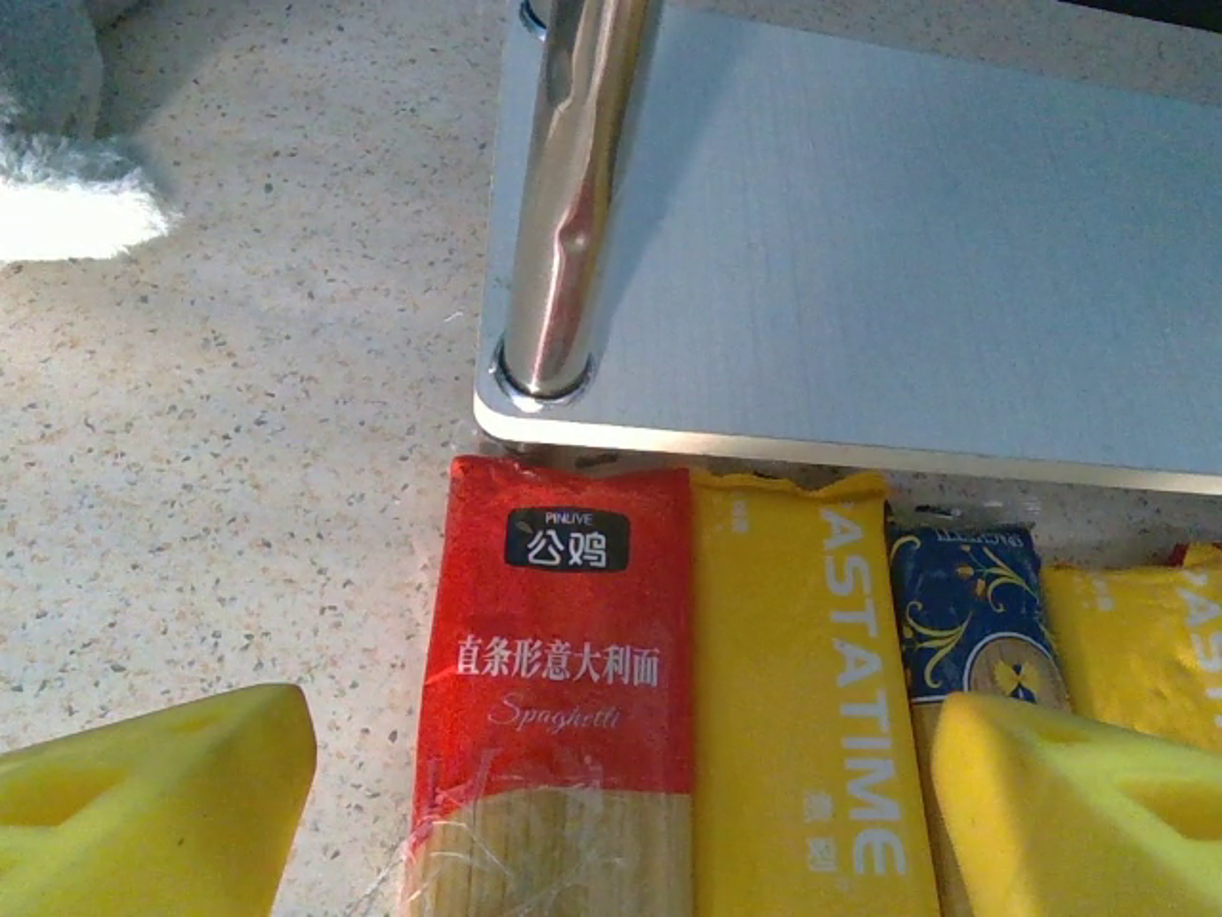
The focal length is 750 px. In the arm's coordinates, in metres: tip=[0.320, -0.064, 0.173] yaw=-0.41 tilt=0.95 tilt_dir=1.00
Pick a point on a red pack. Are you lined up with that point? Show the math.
Red pack: pixel (554, 749)
Where the gripper would land if it went straight down: (520, 779)
Gap right in the picture ≈ 0.009 m
Gap up in the picture ≈ 0.008 m
Picture right, in the arm's axes = (cos(yaw), sin(yaw)) = (cos(-0.41), sin(-0.41)) = (0.917, -0.399)
Picture up, in the arm's axes = (-sin(yaw), cos(yaw)) = (0.399, 0.917)
Move = gap right · picture right + gap up · picture up = 0.009 · (0.917, -0.399) + 0.008 · (0.399, 0.917) = (0.011, 0.004) m
Target = tip + move = (0.320, -0.064) + (0.011, 0.004) = (0.331, -0.060) m
Length of the move = √(0.011² + 0.004²) = 0.012 m
Lined up (within 0.02 m)? 0.012 < 0.02, so yes
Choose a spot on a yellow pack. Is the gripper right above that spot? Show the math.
Yellow pack: pixel (808, 784)
Where the gripper would land if it went straight down: (520, 779)
Gap right in the picture ≈ 0.087 m
Gap up in the picture ≈ 0.001 m
Picture right, in the arm's axes = (cos(yaw), sin(yaw)) = (cos(-0.41), sin(-0.41)) = (0.917, -0.399)
Picture up, in the arm's axes = (-sin(yaw), cos(yaw)) = (0.399, 0.917)
Move = gap right · picture right + gap up · picture up = 0.087 · (0.917, -0.399) + 0.001 · (0.399, 0.917) = (0.080, -0.034) m
Target = tip + move = (0.320, -0.064) + (0.080, -0.034) = (0.400, -0.098) m
Length of the move = √(0.080² + (-0.034)²) = 0.087 m
Lined up (within 0.02 m)? 0.087 ≥ 0.02, so no
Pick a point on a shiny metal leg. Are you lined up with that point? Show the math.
Shiny metal leg: pixel (596, 42)
Where the gripper would land if it went straight down: (520, 779)
Gap right in the picture ≈ -0.007 m (measured in the arm's xy plane; from this camera angle, the point appears right of the landing spot)
Gap up in the picture ≈ 0.115 m
Picture right, in the arm's axes = (cos(yaw), sin(yaw)) = (cos(-0.41), sin(-0.41)) = (0.917, -0.399)
Picture up, in the arm's axes = (-sin(yaw), cos(yaw)) = (0.399, 0.917)
Move = gap right · picture right + gap up · picture up = -0.007 · (0.917, -0.399) + 0.115 · (0.399, 0.917) = (0.039, 0.108) m
Target = tip + move = (0.320, -0.064) + (0.039, 0.108) = (0.359, 0.044) m
Length of the move = √(0.039² + 0.108²) = 0.115 m
Lined up (within 0.02 m)? 0.115 ≥ 0.02, so no
